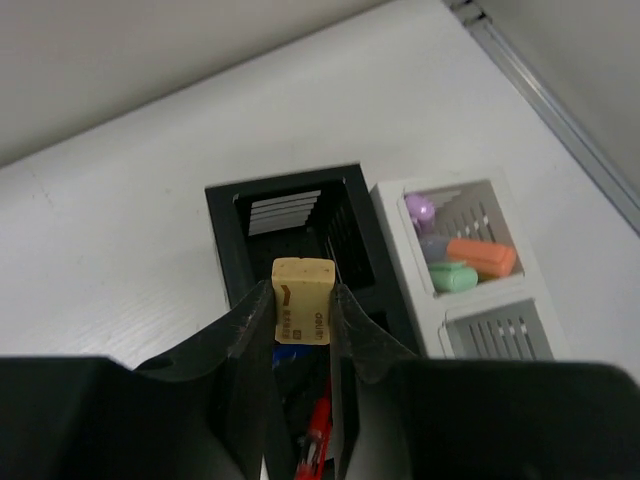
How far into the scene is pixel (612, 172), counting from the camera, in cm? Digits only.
50.8
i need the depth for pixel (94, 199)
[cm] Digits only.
34.9
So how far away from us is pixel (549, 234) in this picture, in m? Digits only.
0.442
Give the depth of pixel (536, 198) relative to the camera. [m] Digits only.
0.451
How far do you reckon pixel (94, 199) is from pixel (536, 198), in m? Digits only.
0.468
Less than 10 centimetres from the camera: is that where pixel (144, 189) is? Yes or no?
no
